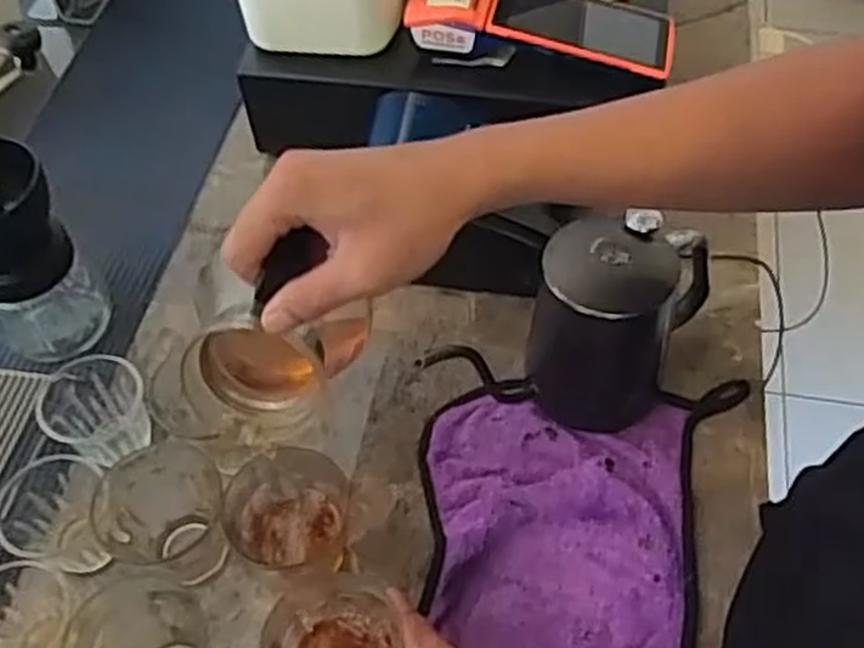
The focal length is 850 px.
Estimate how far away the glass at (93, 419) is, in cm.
60.5
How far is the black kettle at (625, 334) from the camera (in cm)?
60.2
